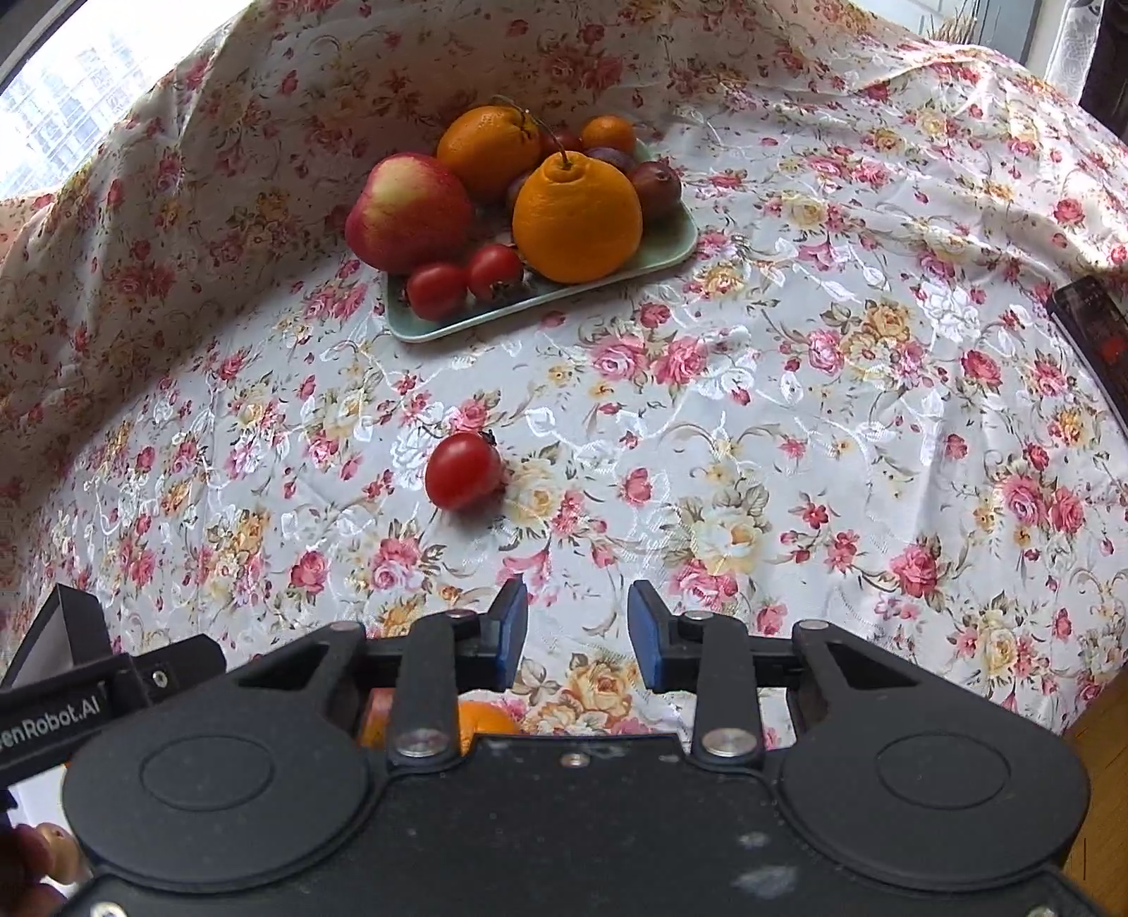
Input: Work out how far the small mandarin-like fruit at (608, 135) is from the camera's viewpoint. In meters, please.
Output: 0.291 meters.
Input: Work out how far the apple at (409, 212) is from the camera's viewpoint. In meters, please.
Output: 0.246 meters.
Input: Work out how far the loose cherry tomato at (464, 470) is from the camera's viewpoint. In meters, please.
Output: 0.218 meters.
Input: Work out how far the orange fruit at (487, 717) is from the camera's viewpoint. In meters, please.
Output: 0.183 meters.
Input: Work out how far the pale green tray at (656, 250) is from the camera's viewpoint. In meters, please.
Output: 0.274 meters.
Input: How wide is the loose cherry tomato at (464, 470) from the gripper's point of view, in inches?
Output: 1.4 inches.
